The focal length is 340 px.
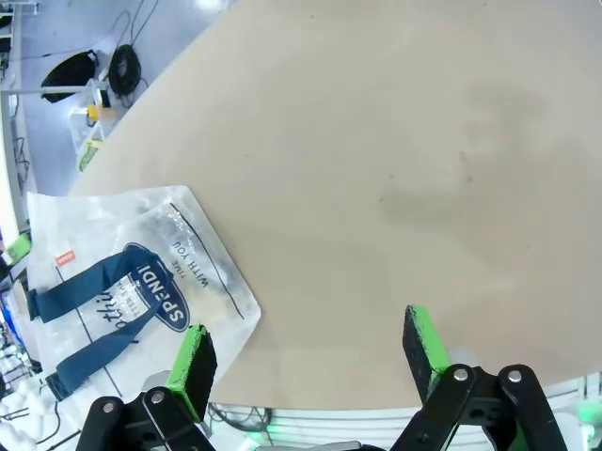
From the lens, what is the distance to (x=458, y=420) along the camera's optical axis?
68 mm

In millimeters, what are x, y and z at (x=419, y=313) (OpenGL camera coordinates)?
(45, -28, -117)

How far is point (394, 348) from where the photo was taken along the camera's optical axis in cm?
33.2

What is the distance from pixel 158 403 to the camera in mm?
84

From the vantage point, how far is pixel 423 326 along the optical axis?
109mm

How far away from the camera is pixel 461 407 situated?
70 millimetres

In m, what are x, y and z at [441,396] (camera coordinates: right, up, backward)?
(0.037, -0.041, -0.075)

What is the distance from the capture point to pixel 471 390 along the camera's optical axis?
0.251 feet

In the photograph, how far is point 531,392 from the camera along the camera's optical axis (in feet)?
0.228

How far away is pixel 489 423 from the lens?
7.9cm

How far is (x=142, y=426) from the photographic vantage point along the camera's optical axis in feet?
0.270
